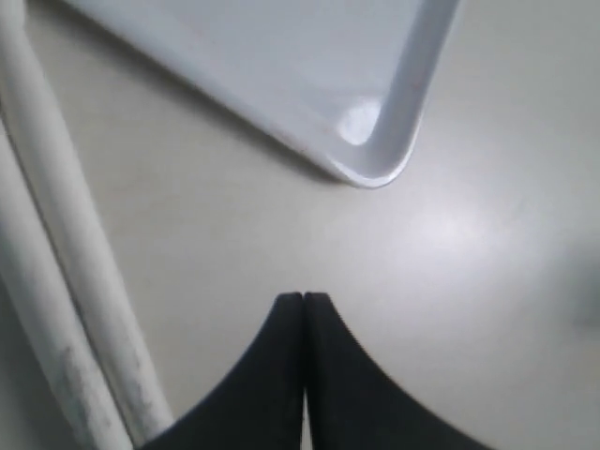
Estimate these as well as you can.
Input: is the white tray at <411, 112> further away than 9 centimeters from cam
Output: yes
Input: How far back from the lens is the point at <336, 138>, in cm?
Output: Roughly 18.4 centimeters from the viewpoint.
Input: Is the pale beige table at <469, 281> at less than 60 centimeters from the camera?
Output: yes
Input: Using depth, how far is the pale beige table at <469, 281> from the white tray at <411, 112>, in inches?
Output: Approximately 4.3 inches.
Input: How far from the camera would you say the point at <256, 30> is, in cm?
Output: About 15.5 centimeters.
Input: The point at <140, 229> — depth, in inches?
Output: The point at <140, 229> sits about 5.6 inches away.
